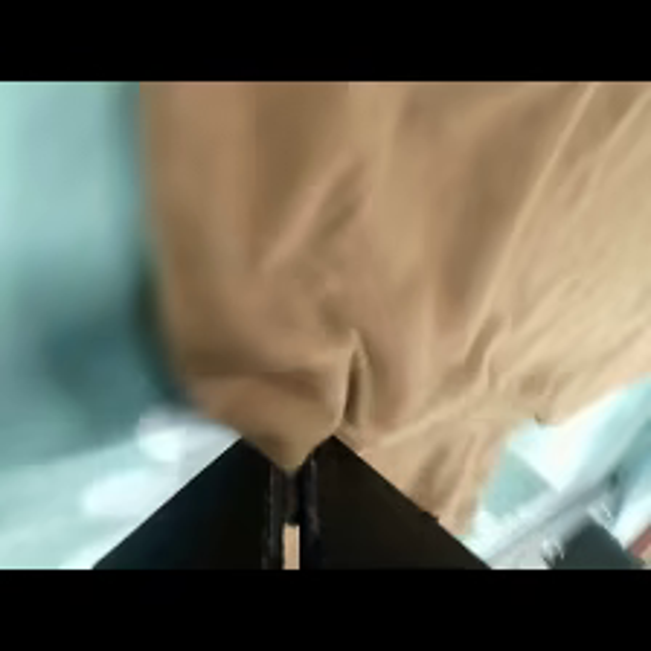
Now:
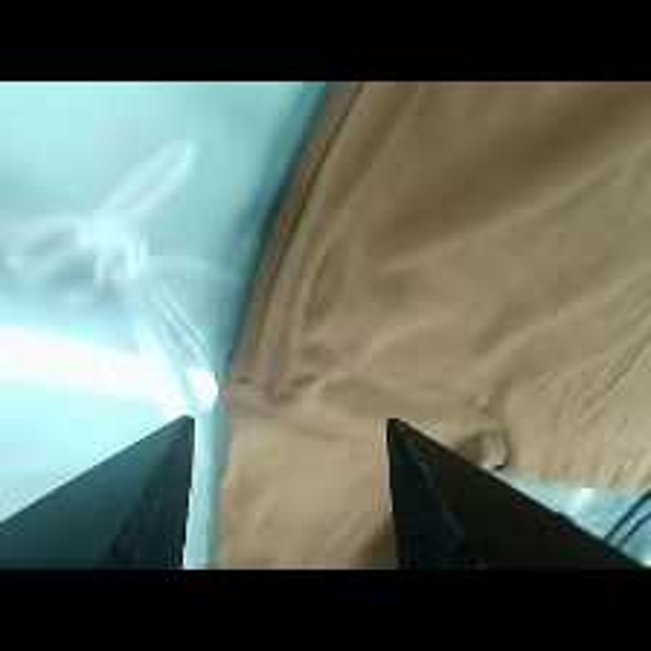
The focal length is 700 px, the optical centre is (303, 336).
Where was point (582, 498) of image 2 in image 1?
[585, 449]
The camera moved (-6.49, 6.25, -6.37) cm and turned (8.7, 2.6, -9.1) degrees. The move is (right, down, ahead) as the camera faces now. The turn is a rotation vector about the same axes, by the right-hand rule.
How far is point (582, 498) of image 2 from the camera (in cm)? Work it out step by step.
In image 1: (585, 449)
Lens distortion: small
With the camera's turn undone = (585, 449) rotated by (-8.7, -2.6, 9.1) degrees = (529, 601)
Disparity in y = 601 - 498 = 103 px
Pixels from centre = 601 - 336 = 265 px
Depth = (focal length · move down - pixels from centre · move ahead) / disparity = (700 · 6.25 - 265 · (-6.37)) / 103 = (4375 - (-1688.05)) / 103 = 6063.05 / 103 = 58.9 cm
